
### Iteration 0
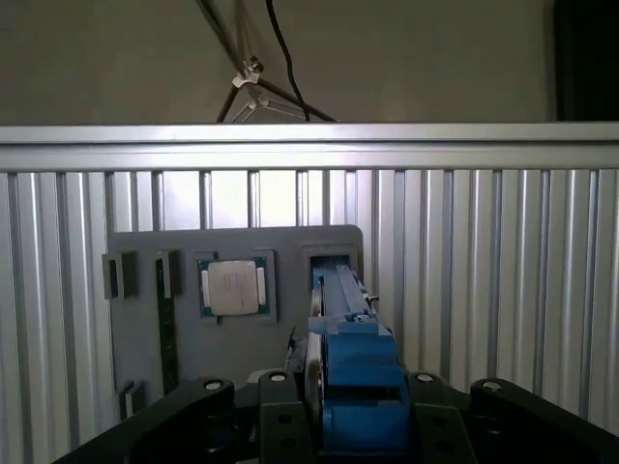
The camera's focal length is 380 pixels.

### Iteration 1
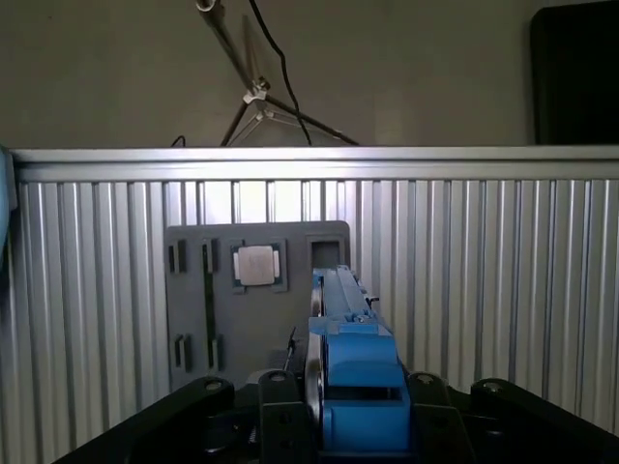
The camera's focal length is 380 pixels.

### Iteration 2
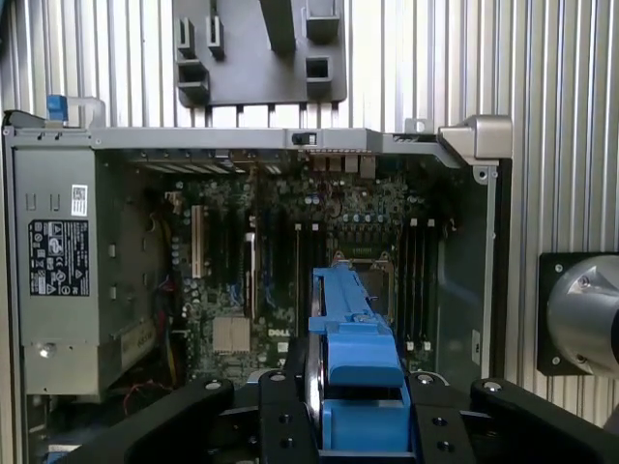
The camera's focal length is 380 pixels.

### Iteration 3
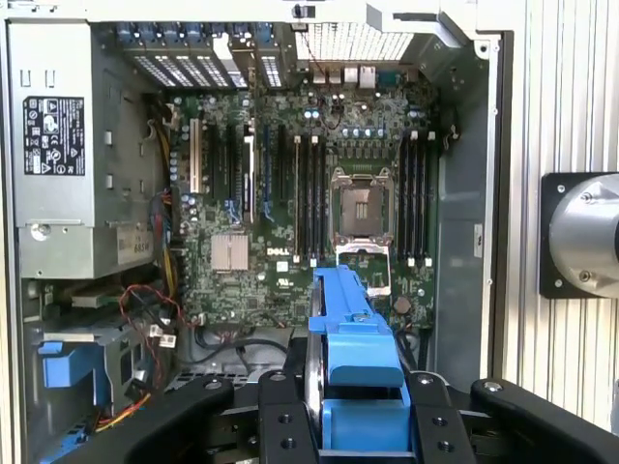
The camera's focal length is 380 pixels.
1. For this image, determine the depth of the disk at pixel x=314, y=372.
10.7 cm
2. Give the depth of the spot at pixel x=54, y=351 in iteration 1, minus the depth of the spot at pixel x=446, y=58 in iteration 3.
9.0 cm
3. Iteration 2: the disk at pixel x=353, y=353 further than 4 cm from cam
yep
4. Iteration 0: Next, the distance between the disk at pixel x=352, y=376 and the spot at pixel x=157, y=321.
22.5 cm
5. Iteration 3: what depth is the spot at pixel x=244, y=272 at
46.3 cm
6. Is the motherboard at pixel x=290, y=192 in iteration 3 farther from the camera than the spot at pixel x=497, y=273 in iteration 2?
yep
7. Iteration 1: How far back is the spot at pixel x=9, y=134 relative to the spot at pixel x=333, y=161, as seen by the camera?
77.9 cm
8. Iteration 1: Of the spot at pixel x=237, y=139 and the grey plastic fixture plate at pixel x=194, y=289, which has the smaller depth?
the grey plastic fixture plate at pixel x=194, y=289
